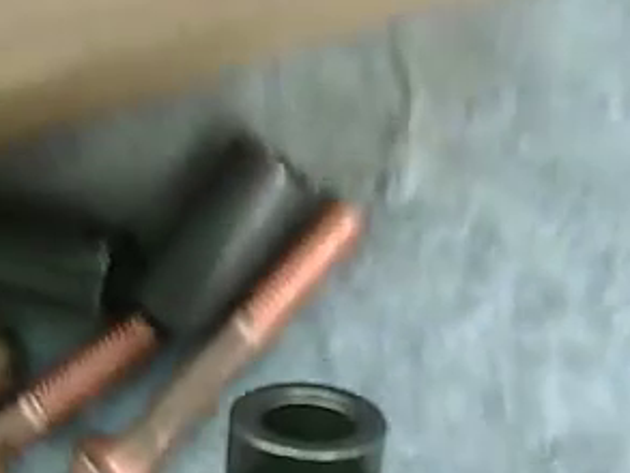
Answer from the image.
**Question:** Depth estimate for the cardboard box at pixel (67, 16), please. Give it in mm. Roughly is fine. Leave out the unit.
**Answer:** 186

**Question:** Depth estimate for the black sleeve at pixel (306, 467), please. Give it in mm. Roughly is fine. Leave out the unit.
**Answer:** 109

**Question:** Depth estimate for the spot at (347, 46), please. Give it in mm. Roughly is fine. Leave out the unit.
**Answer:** 179

